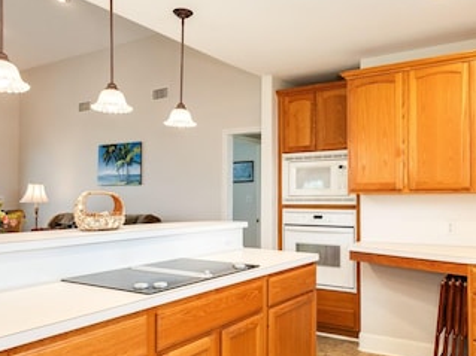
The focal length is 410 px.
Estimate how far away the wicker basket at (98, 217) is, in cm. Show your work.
Edges: (72, 212), (125, 212)
Actual size ≈ 28.0 cm
Size in the image = 125 - 72 = 53 px
Depth = focal length × actual size / size in the image = 410 × 28.0 / 53 = 216.6 cm
